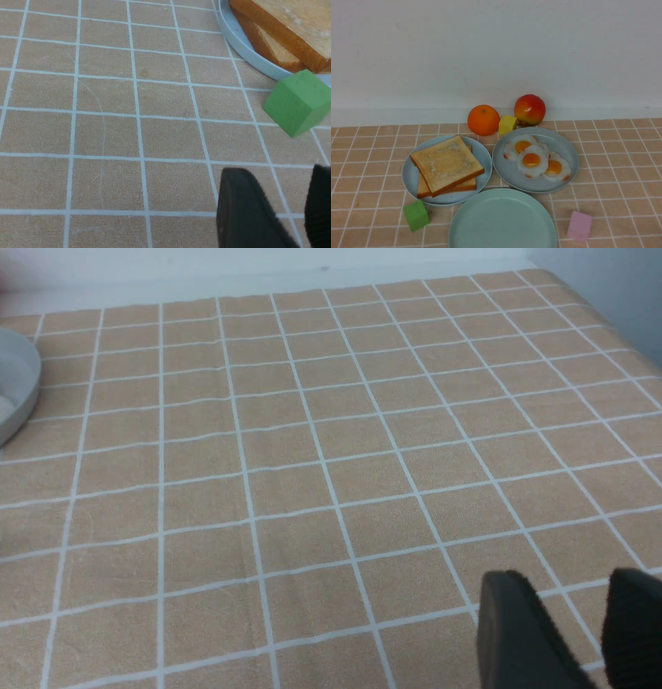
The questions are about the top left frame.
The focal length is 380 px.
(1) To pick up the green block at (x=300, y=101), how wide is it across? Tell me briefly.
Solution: Roughly 4.7 cm.
